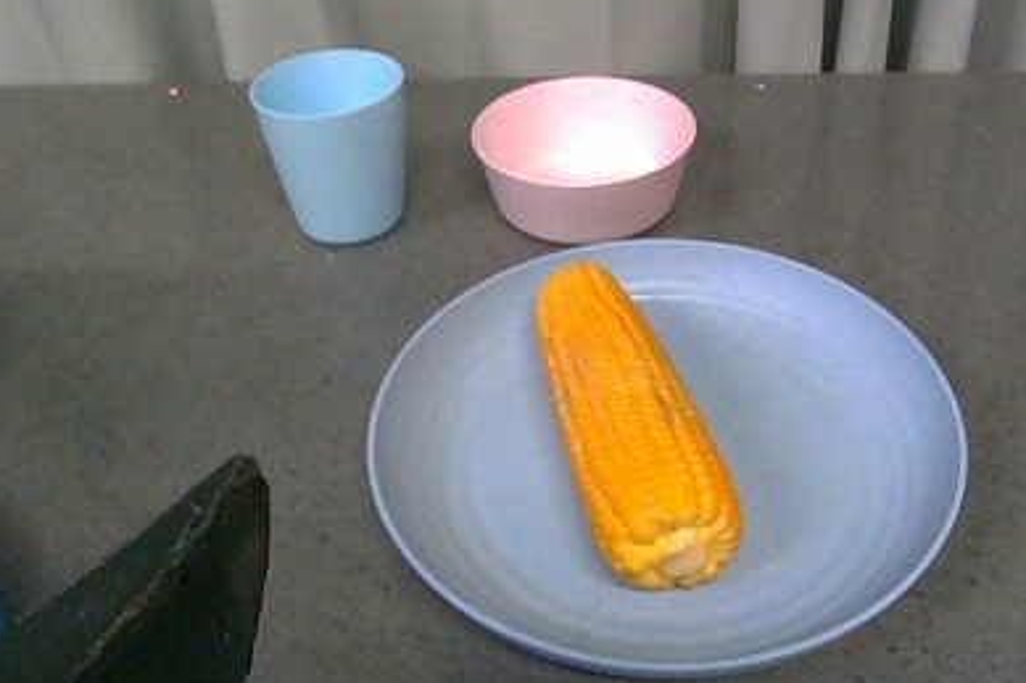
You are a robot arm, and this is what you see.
Planning a pinch grasp: is the corn near [655, 483] narrower than the 9 cm finger gap? Reply YES or NO. -> YES
the plate near [826, 402] or the corn near [655, 483] nearer to camera -> That would be the corn.
Could you work out the distance between the plate near [826, 402] and the corn near [655, 483]? A rough figure will do. -> They're about 12 cm apart.
